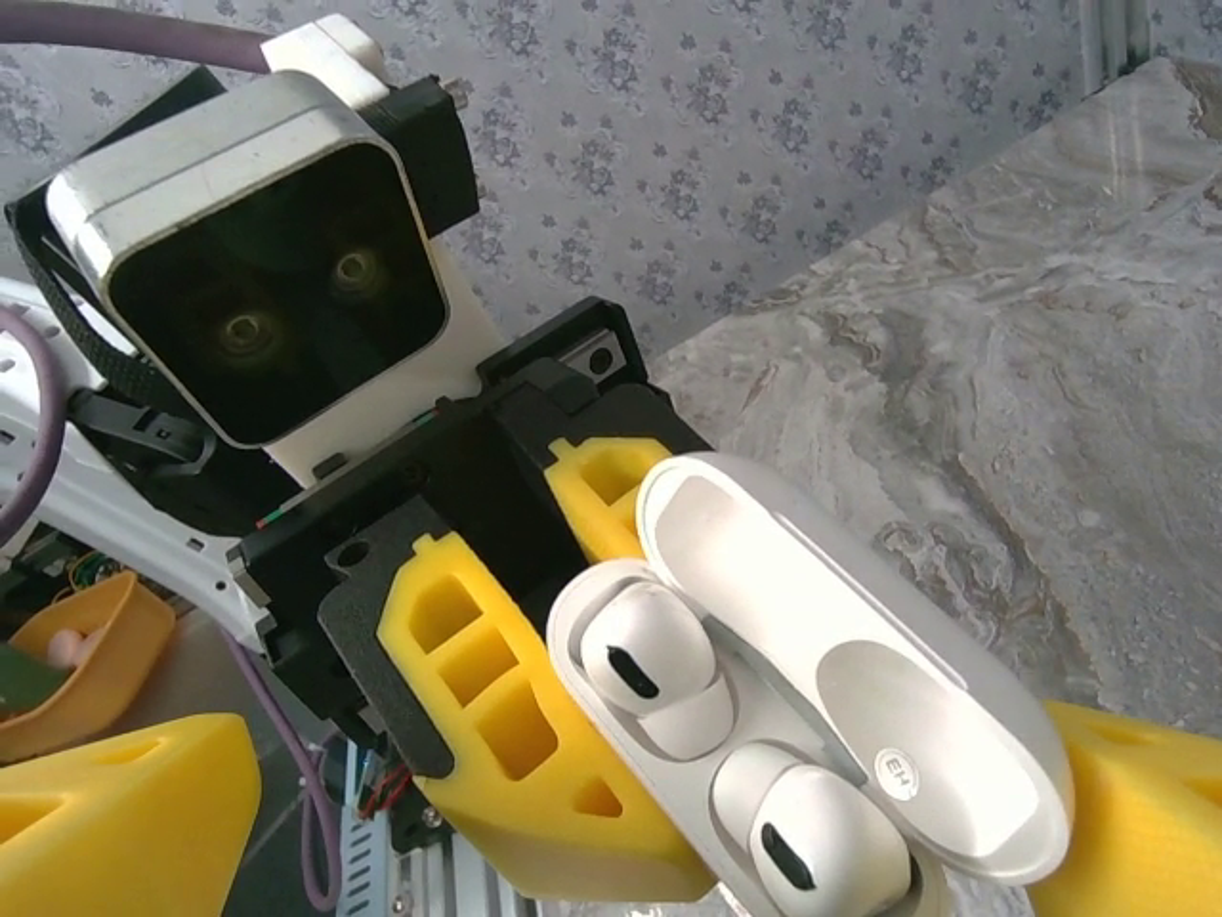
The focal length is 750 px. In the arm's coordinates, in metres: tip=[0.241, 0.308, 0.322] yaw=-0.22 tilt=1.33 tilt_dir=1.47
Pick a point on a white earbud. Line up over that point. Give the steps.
White earbud: pixel (829, 858)
Where the gripper would land: (621, 741)
Gap right in the image: about 0.021 m
Gap up in the image: about -0.017 m
Image right, in the arm's axes = (cos(yaw), sin(yaw)) = (cos(-0.22), sin(-0.22)) = (0.976, -0.218)
Image up, in the arm's axes = (-sin(yaw), cos(yaw)) = (0.218, 0.976)
Move = gap right * image right + gap up * image up = 0.021 * (0.976, -0.218) + (-0.017) * (0.218, 0.976) = (0.017, -0.021) m
Target = tip + move = (0.241, 0.308) + (0.017, -0.021) = (0.258, 0.287) m
Length of the move = sqrt(0.017^2 + (-0.021)^2) = 0.027 m
Already lined up (within 0.02 m)? 0.027 >= 0.02, so no
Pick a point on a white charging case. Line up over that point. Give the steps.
White charging case: pixel (923, 717)
Where the gripper would land: (621, 741)
Gap right in the image: about 0.035 m
Gap up in the image: about -0.006 m (measured parallel to the ground, though from here the point appears above the landing spot)
Image right, in the arm's axes = (cos(yaw), sin(yaw)) = (cos(-0.22), sin(-0.22)) = (0.976, -0.218)
Image up, in the arm's axes = (-sin(yaw), cos(yaw)) = (0.218, 0.976)
Move = gap right * image right + gap up * image up = 0.035 * (0.976, -0.218) + (-0.006) * (0.218, 0.976) = (0.033, -0.013) m
Target = tip + move = (0.241, 0.308) + (0.033, -0.013) = (0.274, 0.295) m
Length of the move = sqrt(0.033^2 + (-0.013)^2) = 0.035 m
Already lined up (within 0.02 m)? 0.035 >= 0.02, so no
